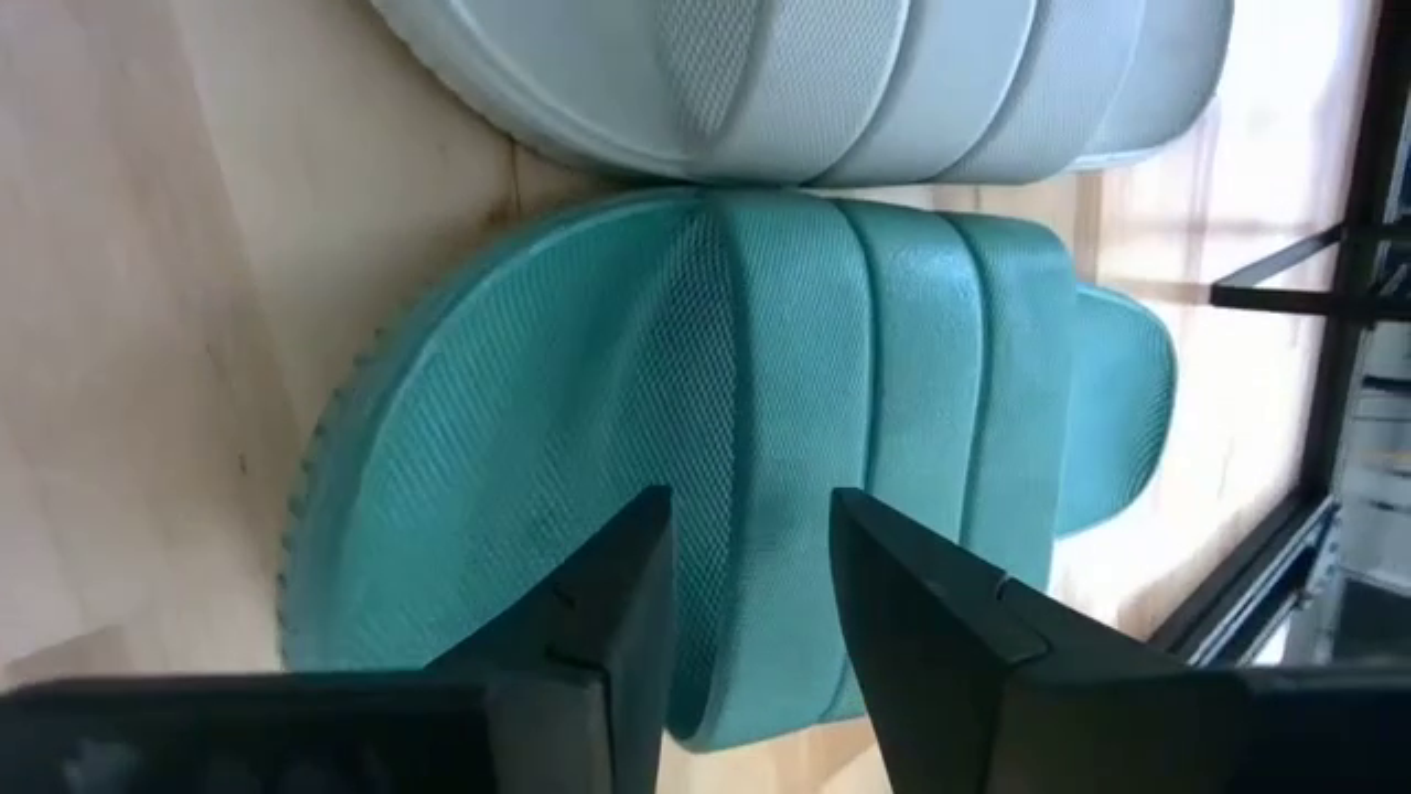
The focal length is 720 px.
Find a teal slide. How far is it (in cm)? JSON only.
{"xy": [752, 349], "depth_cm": 10.5}
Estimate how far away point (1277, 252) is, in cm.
38.1
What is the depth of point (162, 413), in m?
0.102
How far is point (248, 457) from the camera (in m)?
0.109
